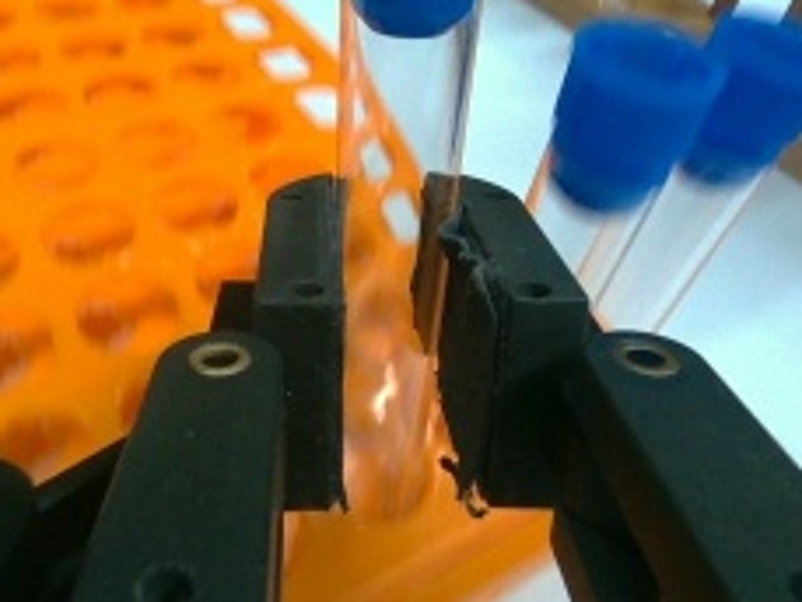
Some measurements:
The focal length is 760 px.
1. Would the blue cap at x=642, y=82 be left of centre in a horizontally flipped copy of this image?
yes
2. If this photo were mirrored side-to-side, on which side of centre would the blue cap at x=642, y=82 be: right or left?
left
